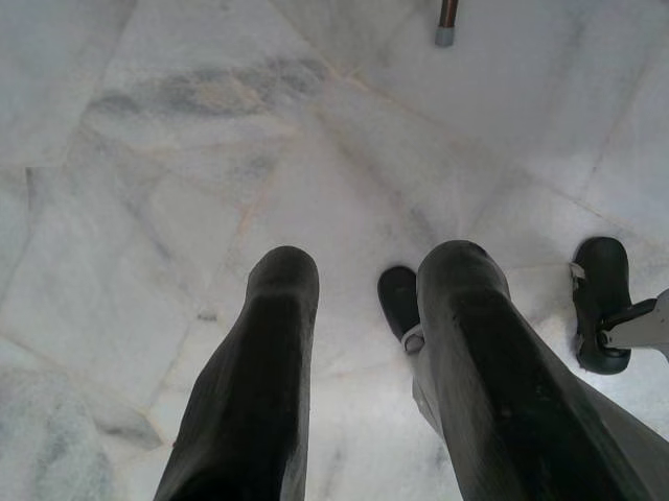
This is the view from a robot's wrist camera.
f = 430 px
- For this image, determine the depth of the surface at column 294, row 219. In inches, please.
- 24.9 inches.
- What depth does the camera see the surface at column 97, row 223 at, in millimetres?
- 667 millimetres.
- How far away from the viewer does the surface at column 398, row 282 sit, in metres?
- 0.603 metres.
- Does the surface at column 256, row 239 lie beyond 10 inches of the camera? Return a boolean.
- True
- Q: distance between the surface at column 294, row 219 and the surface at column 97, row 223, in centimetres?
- 31.4 centimetres.
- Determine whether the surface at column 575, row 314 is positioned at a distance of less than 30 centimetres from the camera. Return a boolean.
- False
